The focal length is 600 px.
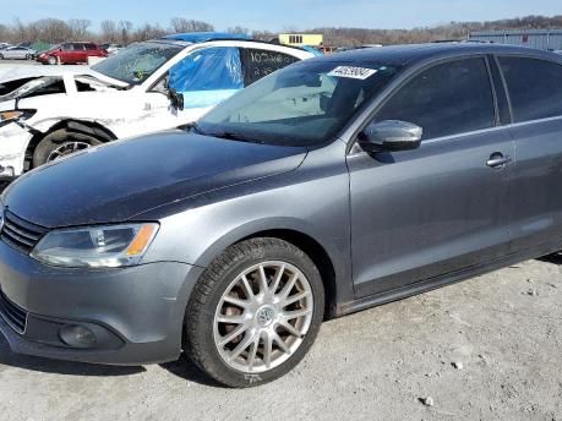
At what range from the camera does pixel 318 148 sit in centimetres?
310

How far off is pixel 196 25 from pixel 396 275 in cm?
6755

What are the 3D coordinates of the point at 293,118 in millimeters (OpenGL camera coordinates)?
(74, 553, -3611)

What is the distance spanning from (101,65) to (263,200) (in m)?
5.72

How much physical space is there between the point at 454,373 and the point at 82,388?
1862 millimetres

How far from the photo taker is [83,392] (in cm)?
302

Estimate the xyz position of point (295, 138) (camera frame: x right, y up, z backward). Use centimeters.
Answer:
(8, 39, -328)

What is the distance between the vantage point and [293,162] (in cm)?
302

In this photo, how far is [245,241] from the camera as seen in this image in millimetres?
2864

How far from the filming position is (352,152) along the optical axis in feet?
10.3

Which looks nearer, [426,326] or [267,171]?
[267,171]

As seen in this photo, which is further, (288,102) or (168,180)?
(288,102)

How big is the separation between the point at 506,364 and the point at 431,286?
586mm

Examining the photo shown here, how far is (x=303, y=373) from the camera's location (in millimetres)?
3112

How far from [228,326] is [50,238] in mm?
899

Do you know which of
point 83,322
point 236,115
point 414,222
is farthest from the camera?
point 236,115

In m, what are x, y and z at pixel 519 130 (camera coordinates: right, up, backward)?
(1.49, 0.50, -3.68)

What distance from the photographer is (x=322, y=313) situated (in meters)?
3.14

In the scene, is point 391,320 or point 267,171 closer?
point 267,171

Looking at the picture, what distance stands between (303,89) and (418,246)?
1278 mm

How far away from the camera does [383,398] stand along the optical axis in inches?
113

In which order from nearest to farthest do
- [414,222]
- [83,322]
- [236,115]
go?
[83,322] < [414,222] < [236,115]

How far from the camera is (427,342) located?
11.1 feet
